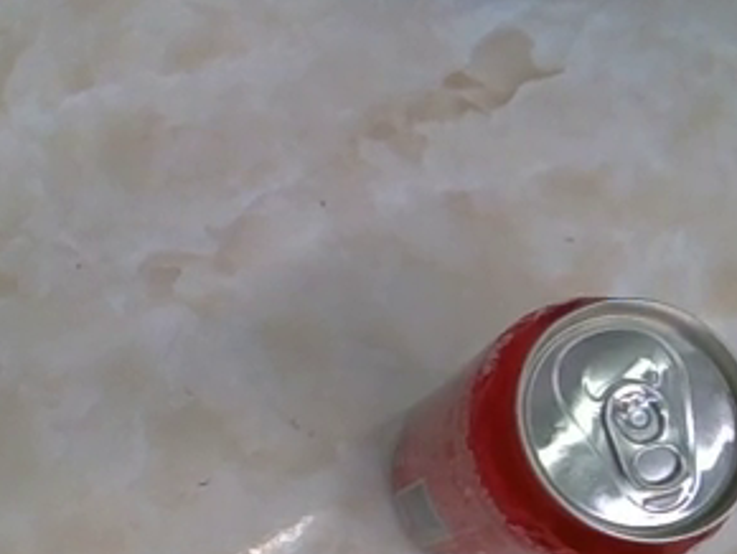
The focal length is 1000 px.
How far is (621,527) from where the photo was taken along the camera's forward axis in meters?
0.223

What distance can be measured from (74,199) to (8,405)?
0.076 metres

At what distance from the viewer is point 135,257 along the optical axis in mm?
339

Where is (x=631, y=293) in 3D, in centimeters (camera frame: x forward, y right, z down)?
(36.8, 9.0, 0.6)

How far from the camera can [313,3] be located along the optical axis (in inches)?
15.13

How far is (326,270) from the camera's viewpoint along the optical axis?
0.350m

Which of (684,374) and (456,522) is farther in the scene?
(456,522)

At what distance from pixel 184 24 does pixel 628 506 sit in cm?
24.1

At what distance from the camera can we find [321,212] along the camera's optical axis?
14.06 inches

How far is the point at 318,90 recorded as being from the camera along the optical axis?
0.373 m

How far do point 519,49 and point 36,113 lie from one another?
0.182 m

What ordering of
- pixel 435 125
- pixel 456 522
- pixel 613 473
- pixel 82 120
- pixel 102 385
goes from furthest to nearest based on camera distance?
pixel 435 125, pixel 82 120, pixel 102 385, pixel 456 522, pixel 613 473

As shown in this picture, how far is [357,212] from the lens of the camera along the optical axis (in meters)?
0.359

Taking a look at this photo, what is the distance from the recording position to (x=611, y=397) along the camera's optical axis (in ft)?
0.752

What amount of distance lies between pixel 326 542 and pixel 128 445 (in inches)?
2.80

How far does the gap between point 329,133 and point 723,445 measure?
186 millimetres

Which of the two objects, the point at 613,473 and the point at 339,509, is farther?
the point at 339,509

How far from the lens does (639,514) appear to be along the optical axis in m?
0.223

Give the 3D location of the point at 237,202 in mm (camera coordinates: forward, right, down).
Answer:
(352, -47, -26)

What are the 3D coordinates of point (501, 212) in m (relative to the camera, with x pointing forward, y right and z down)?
(0.370, 0.046, -0.023)

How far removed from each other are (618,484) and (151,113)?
0.703 feet

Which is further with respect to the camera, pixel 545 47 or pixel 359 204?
pixel 545 47

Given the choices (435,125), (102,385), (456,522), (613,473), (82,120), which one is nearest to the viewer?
(613,473)
